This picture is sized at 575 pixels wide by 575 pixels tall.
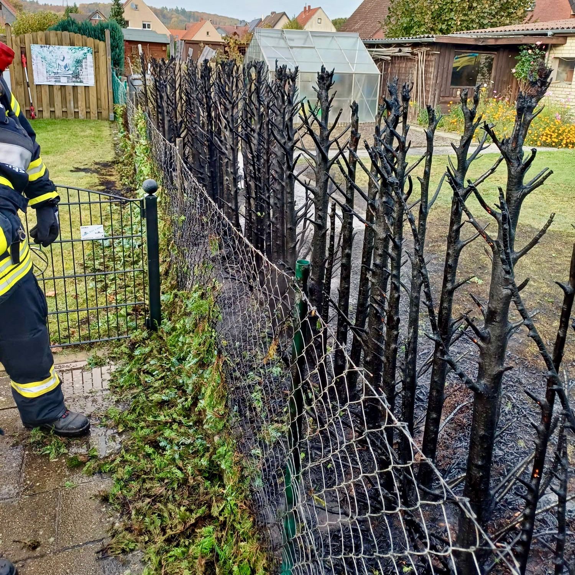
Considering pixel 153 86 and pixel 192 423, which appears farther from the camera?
pixel 153 86

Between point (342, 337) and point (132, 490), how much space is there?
1.45m

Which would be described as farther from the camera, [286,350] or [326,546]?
[286,350]

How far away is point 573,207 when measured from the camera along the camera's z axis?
8039 millimetres

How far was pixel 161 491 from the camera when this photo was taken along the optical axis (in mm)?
2869

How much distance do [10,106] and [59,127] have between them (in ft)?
44.0

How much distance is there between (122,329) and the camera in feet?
15.2

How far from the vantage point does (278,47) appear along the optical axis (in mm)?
17031

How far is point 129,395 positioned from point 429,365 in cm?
222

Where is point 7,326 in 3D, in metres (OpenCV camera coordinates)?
(-1.62, 0.22, 2.98)

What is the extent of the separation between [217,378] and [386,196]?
5.37ft

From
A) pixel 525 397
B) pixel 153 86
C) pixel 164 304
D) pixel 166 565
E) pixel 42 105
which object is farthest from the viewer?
pixel 42 105

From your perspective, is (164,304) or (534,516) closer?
(534,516)

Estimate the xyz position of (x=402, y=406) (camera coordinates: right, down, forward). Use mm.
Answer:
(511, 531, 2299)

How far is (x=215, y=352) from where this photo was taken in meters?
3.40

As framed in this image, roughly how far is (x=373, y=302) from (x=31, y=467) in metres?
2.27

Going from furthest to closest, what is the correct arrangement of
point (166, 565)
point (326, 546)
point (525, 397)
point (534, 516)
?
point (525, 397) → point (166, 565) → point (326, 546) → point (534, 516)

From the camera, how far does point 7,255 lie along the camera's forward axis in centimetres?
287

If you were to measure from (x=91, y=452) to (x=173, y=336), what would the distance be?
4.03 feet

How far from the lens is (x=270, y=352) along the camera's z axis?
2262mm

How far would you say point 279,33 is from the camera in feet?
57.6

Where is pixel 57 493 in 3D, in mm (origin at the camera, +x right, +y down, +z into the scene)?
(-1282, 1152, 2883)

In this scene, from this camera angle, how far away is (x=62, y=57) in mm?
15711
